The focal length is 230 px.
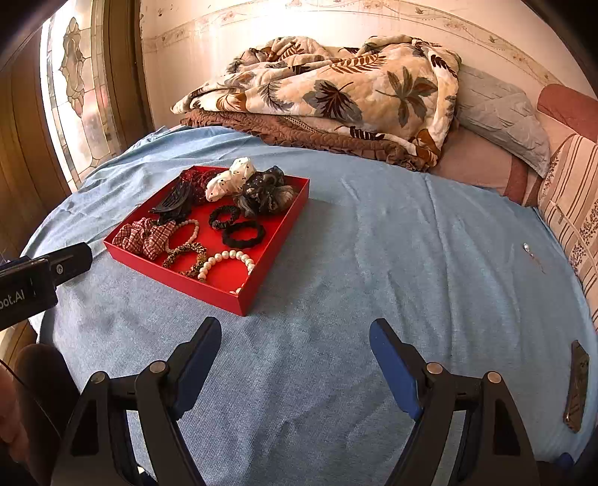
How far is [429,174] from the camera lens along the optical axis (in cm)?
48.6

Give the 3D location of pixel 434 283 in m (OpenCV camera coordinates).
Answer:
(0.175, 0.032, 0.249)

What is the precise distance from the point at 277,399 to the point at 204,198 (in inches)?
12.05

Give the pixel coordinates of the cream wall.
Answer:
(261, 22)

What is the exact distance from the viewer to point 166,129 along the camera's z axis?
668mm

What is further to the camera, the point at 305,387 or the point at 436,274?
the point at 436,274

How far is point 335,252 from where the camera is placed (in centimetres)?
28.4

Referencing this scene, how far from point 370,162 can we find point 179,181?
0.416m

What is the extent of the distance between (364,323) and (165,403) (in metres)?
0.196

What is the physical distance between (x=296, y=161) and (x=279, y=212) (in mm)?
224

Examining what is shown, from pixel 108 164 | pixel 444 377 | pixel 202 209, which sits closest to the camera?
pixel 444 377

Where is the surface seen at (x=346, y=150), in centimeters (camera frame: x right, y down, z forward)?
(12.9, -27.0, 52.6)

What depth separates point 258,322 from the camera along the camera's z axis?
213 millimetres

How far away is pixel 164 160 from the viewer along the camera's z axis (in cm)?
47.4

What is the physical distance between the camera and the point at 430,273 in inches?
10.24

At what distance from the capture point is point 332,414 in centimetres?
15.0

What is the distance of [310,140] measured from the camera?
1.733 ft

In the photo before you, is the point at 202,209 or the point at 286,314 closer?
the point at 286,314
